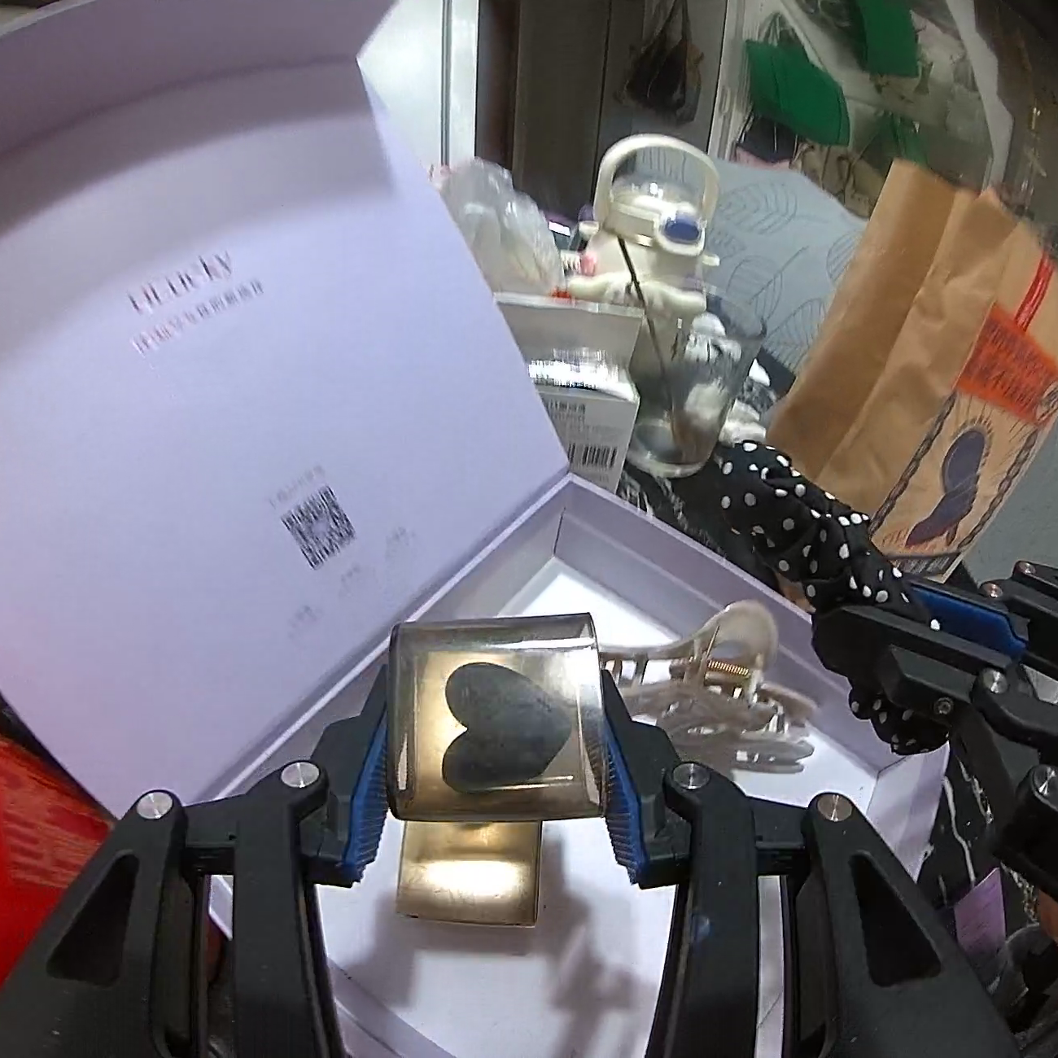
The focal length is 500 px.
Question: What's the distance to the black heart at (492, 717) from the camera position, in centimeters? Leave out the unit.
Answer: 9.1

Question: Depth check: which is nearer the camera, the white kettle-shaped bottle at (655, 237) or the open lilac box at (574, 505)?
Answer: open lilac box

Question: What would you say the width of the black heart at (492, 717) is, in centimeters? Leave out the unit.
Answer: 2.1

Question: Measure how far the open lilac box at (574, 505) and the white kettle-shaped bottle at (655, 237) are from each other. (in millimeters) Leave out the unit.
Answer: 208

